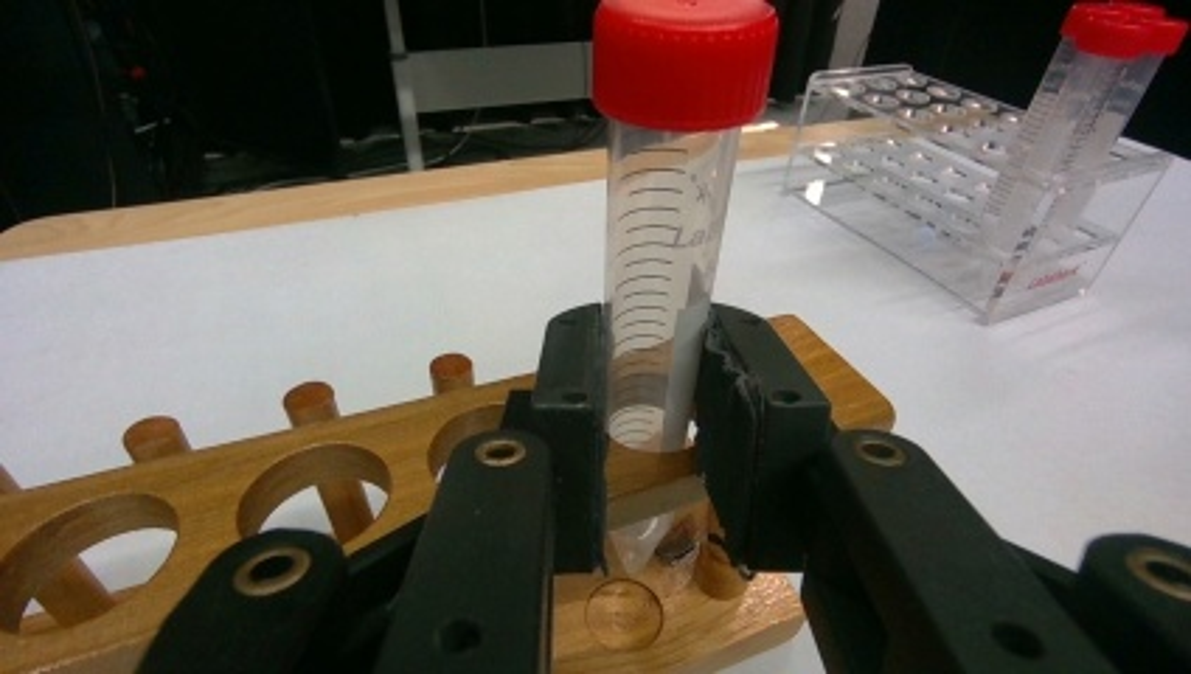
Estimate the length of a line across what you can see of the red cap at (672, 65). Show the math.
Real size ≈ 1.9 cm
Edge pixels: (594, 65), (771, 65)
Size in the image = 771 - 594 = 177 px
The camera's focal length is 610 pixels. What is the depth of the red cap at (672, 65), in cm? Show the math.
Depth = focal length · real size / size in the image = 610 · 1.9 / 177 = 6.5 cm
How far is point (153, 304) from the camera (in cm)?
27.6
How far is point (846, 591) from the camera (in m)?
0.066
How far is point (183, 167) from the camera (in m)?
1.536
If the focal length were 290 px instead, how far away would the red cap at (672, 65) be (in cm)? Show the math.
Depth = focal length · real size / size in the image = 290 · 1.9 / 177 = 3.1 cm
